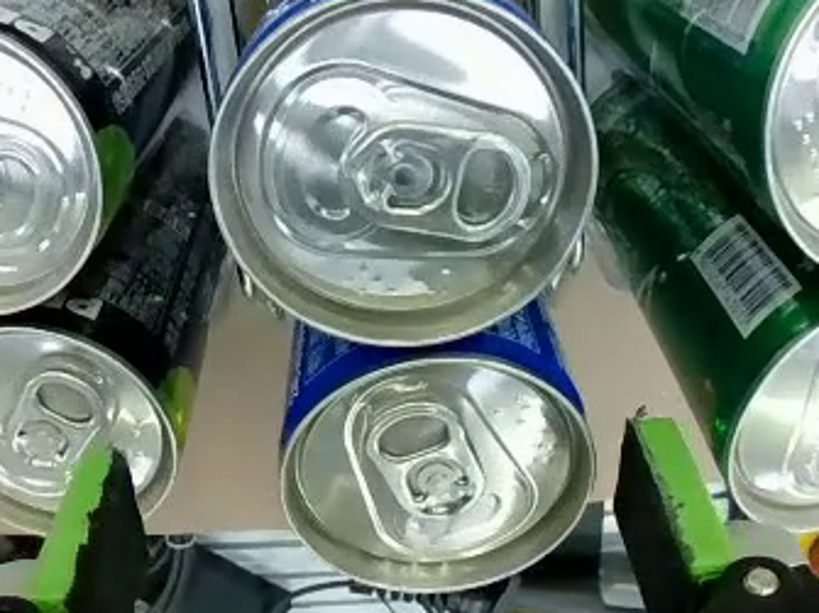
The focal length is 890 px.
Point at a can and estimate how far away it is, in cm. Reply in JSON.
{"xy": [404, 159], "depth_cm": 11.4}
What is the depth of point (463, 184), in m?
0.115
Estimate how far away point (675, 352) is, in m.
0.163
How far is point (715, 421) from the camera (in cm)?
13.8
